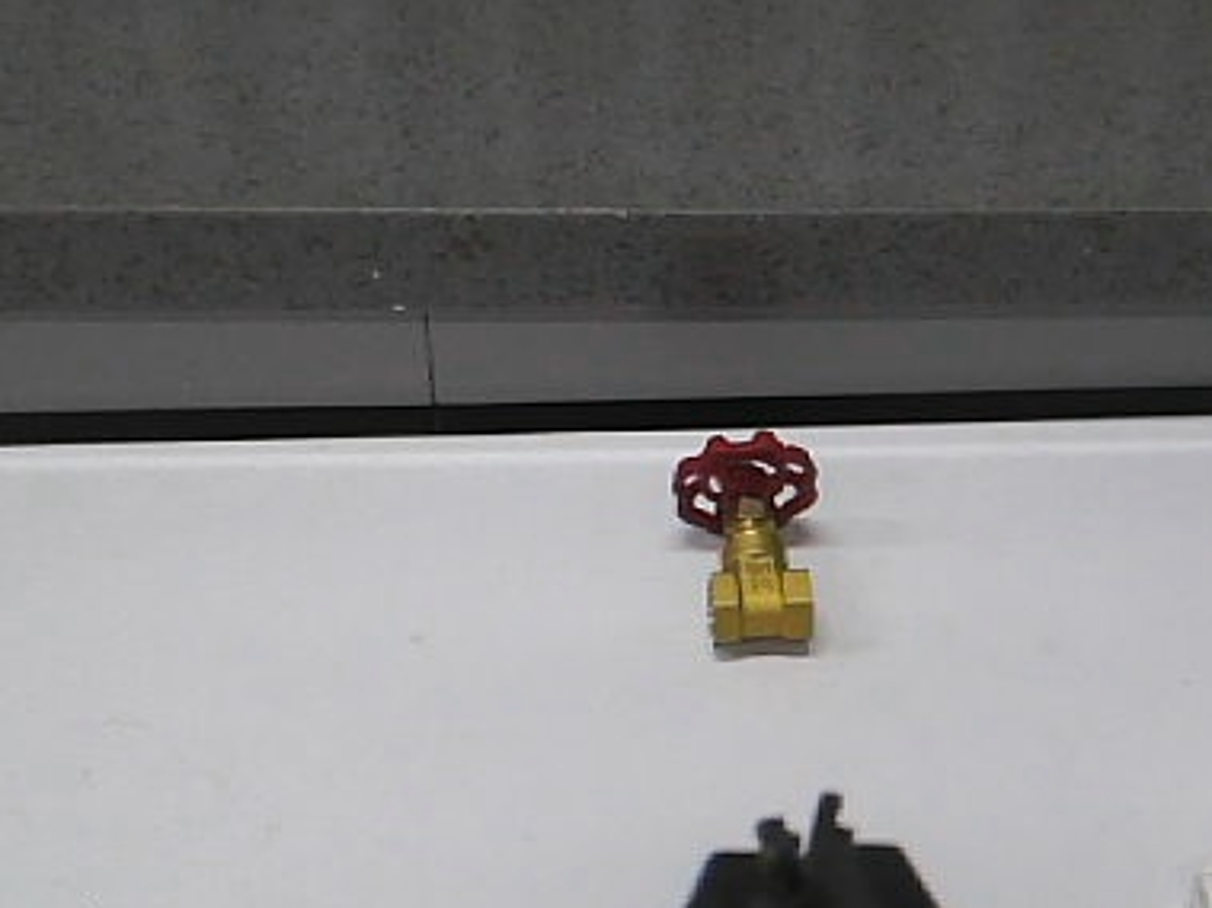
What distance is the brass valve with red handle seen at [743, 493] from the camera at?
0.555 m

